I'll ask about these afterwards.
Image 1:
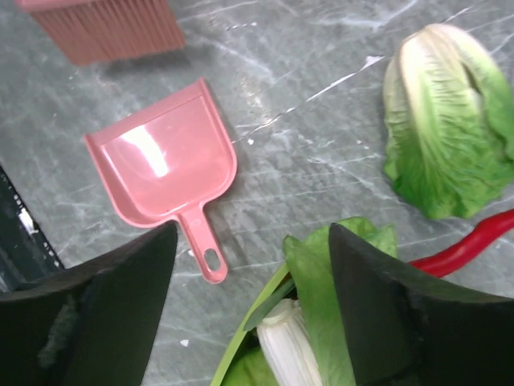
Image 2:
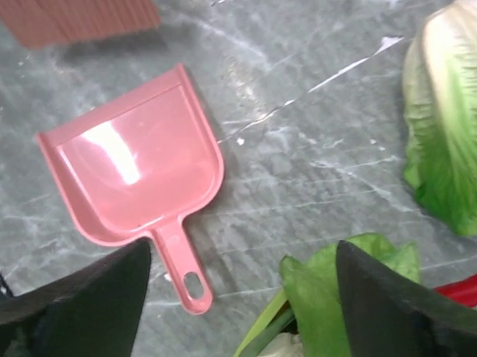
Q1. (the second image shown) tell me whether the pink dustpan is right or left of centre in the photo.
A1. Left.

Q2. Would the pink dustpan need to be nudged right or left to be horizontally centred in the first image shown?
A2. Right.

